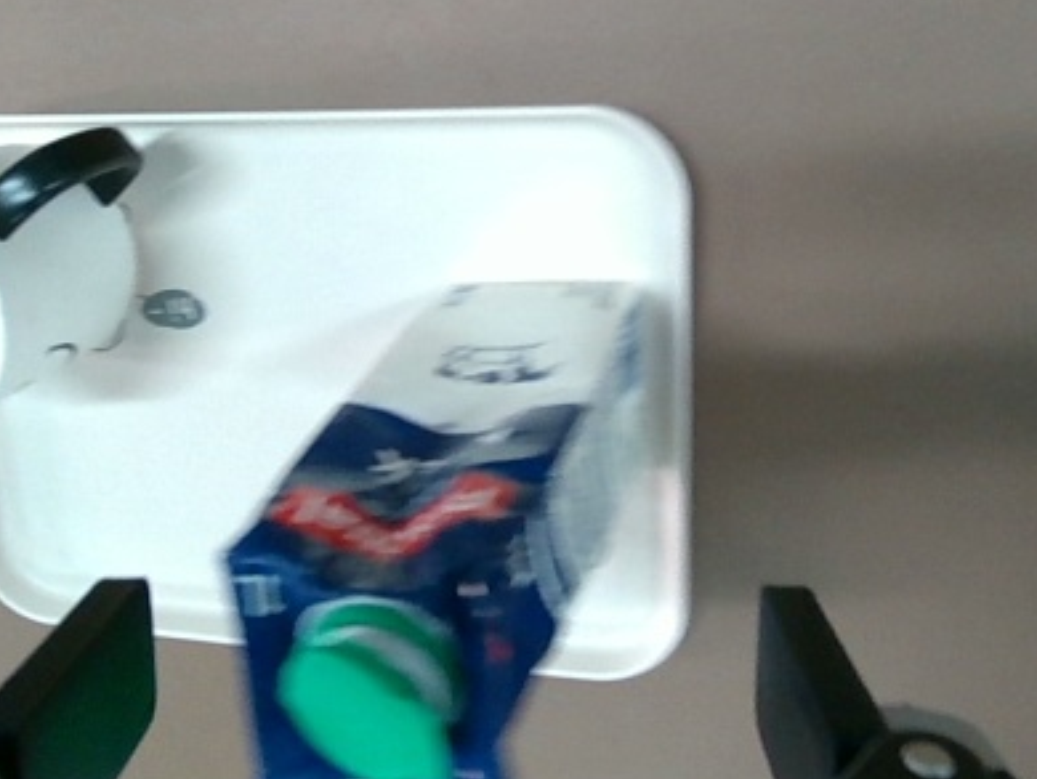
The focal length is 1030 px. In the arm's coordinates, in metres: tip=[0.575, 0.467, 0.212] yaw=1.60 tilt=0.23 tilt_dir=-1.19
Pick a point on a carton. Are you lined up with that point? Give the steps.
Carton: pixel (432, 580)
Where the gripper would land: (597, 347)
Gap right in the picture ~ -0.015 m
Gap up in the picture ~ -0.013 m
Picture right, in the arm's axes = (cos(yaw), sin(yaw)) = (cos(1.60), sin(1.60)) = (-0.029, 1.000)
Picture up, in the arm's axes = (-sin(yaw), cos(yaw)) = (-1.000, -0.029)
Move = gap right * picture right + gap up * picture up = -0.015 * (-0.029, 1.000) + (-0.013) * (-1.000, -0.029) = (0.013, -0.015) m
Target = tip + move = (0.575, 0.467) + (0.013, -0.015) = (0.588, 0.452) m
Length of the move = sqrt(0.013**2 + (-0.015)**2) = 0.01985 m
Lined up (within 0.02 m)? 0.01985 < 0.02, so yes
